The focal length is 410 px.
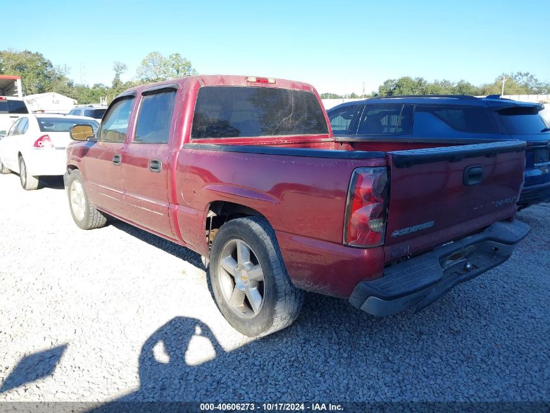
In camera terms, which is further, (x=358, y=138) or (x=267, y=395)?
(x=358, y=138)

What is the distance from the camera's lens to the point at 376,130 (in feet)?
21.3

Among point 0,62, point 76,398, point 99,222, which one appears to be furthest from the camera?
point 0,62

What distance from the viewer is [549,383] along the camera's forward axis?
2.56m

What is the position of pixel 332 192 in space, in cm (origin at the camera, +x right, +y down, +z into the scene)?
(33, -8, 233)

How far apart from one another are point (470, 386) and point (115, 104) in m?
4.58

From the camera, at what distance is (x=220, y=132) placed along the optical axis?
3.71 metres

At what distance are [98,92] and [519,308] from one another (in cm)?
7700

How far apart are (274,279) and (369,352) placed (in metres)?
0.90

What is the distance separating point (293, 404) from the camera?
2.40 m

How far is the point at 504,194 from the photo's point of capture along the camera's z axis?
315 centimetres

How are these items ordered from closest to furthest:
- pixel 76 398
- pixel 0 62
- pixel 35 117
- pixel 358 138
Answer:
1. pixel 76 398
2. pixel 358 138
3. pixel 35 117
4. pixel 0 62

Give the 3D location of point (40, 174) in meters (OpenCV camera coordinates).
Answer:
(-4.72, -0.64, 8.21)

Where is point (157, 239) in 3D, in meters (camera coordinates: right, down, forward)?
(-1.58, 0.44, 5.47)

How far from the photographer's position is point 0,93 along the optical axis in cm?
2403

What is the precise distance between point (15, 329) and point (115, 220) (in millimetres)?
3183

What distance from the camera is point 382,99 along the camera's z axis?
6.65m

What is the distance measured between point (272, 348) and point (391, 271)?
3.60ft

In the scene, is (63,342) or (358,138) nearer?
(63,342)

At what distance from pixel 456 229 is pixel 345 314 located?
3.87 feet

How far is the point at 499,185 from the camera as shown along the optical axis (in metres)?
3.06

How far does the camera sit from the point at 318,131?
15.0 feet

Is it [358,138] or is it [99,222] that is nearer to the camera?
[358,138]
